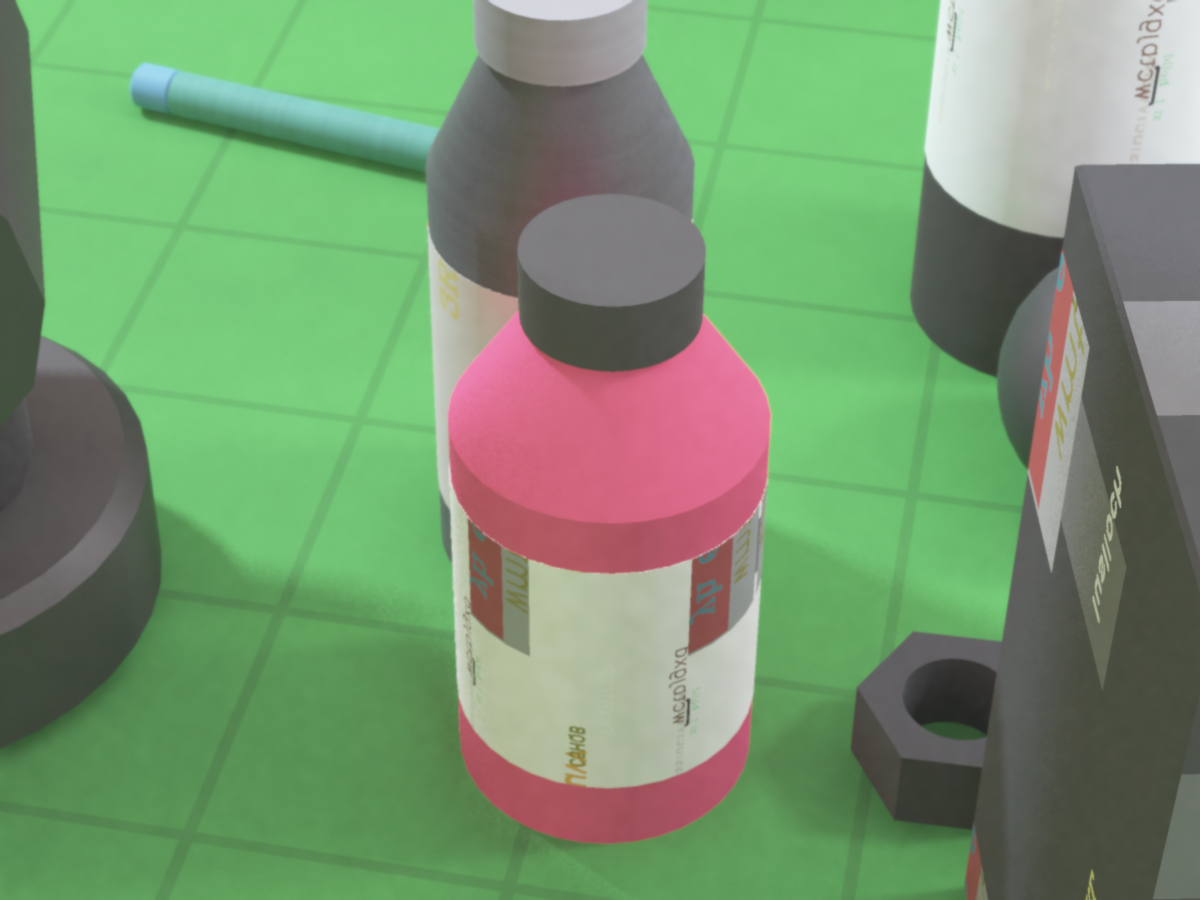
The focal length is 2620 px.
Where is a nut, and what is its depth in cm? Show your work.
Location: (914, 700)
Edges: (905, 821), (933, 634)
Apparent size = sqrt((933 - 905)**2 + (821 - 634)**2) = 189 px
Real size ~ 3.6 cm
Distance from the camera = focal length * real size / apparent size = 2620 * 3.6 / 189 = 49.9 cm
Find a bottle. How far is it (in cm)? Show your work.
Location: (607, 533)
Edges: (451, 519), (764, 519)
Apparent size = 764 - 451 = 313 px
Real size ~ 5.3 cm
Distance from the camera = focal length * real size / apparent size = 2620 * 5.3 / 313 = 44.4 cm
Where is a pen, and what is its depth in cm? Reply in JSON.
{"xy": [282, 116], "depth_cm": 62.8}
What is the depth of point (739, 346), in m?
0.577
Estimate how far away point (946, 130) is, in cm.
54.6
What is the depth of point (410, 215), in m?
0.613
